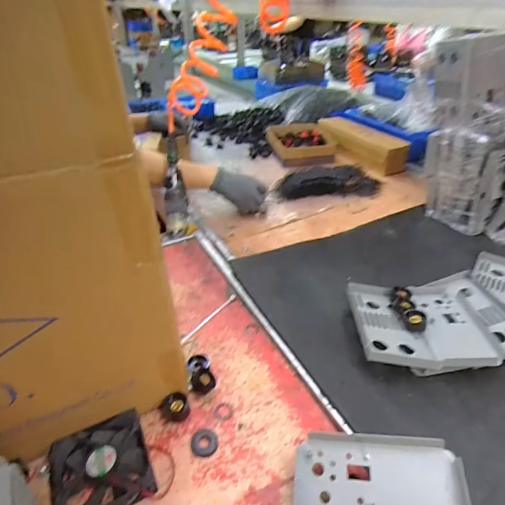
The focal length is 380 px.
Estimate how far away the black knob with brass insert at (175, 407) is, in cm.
45.5
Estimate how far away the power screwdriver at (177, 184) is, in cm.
79.8
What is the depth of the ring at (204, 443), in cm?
42.9
